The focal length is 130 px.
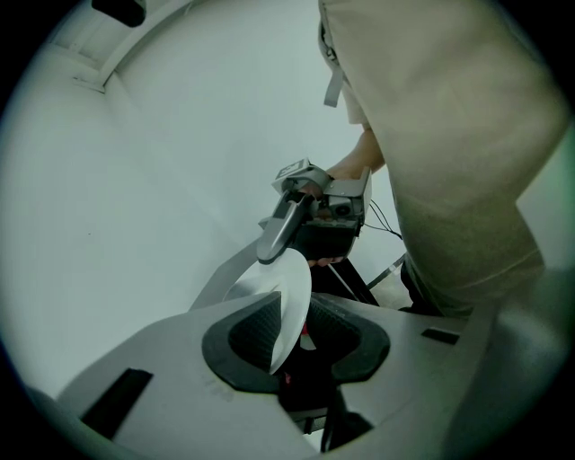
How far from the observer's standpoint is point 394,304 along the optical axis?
2.733 ft

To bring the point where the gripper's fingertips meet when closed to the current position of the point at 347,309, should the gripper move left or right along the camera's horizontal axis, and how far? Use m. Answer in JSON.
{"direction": "right", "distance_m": 0.029}

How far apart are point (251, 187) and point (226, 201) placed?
5.60 inches

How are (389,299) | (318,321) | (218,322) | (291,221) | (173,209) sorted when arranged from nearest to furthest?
(218,322) < (318,321) < (291,221) < (173,209) < (389,299)

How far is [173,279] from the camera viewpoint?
14.89 inches

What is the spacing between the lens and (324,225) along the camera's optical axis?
0.185 meters

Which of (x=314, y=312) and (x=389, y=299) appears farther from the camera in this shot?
(x=389, y=299)

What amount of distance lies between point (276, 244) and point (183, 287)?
0.481 meters

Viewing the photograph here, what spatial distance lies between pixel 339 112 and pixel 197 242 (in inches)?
38.39

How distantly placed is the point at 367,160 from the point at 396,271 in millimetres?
1224

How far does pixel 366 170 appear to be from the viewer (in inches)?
6.31

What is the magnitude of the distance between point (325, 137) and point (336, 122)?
0.375 feet

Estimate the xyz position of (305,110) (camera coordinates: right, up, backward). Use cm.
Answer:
(7.6, 59.9, -54.6)

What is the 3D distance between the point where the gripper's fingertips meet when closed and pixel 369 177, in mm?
164

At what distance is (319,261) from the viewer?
182 millimetres

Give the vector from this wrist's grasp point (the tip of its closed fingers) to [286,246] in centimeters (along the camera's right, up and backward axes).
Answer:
(-1.3, 3.3, -5.5)

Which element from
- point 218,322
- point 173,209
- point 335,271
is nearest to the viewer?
point 218,322

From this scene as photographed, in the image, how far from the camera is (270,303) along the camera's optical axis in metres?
0.096

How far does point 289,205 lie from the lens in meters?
0.171

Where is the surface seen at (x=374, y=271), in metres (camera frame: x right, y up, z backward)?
(0.668, -0.337, -0.963)

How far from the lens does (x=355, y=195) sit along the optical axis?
0.146 meters

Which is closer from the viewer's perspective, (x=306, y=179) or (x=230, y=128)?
(x=306, y=179)

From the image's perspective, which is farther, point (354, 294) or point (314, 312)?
point (354, 294)

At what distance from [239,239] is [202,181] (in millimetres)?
356

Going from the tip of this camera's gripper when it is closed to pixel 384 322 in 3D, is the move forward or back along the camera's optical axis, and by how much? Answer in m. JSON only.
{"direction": "back", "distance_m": 0.052}

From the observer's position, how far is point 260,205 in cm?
66.5

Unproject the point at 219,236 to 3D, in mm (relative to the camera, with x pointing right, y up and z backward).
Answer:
(-381, -37, -679)
